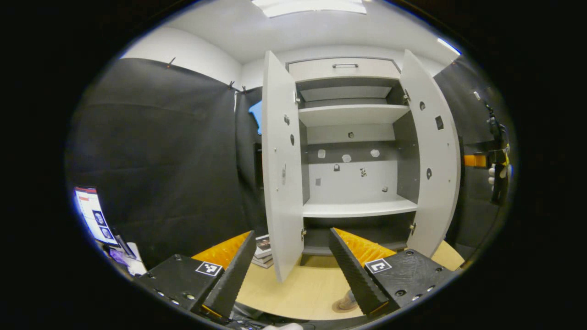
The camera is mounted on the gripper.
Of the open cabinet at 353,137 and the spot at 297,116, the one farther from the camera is the open cabinet at 353,137.
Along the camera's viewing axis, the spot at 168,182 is 60.3 centimetres out.
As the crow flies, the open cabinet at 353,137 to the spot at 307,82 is 38.5 centimetres.
